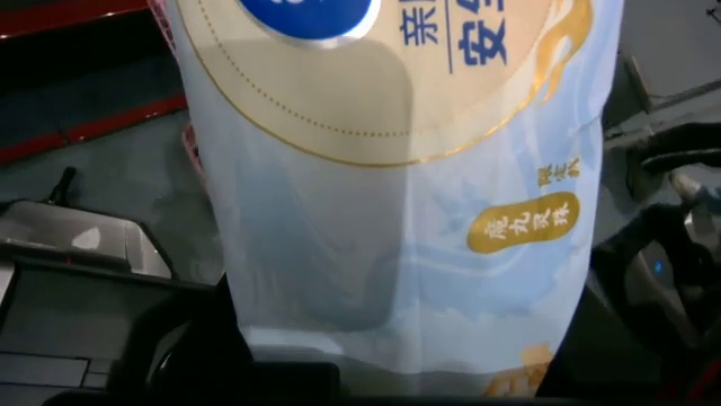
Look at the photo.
What distance separates point column 708, row 259 from the camera?
=> Around 4.7 ft.
Pick the farther one: point column 89, row 106 or point column 699, row 256.
=> That would be point column 699, row 256.
What's the z-distance of point column 649, row 111 from the camera?
=> About 6.2 ft from the camera.
Need the closer of point column 158, row 74 and point column 621, row 147 to the camera.
=> Point column 158, row 74 sits closer.
What's the distance to point column 100, row 146 from the camera position?
=> I'd estimate 3.6 ft.
Find the distance between point column 699, row 256 and point column 89, row 106.
=> The distance is about 7.0 ft.
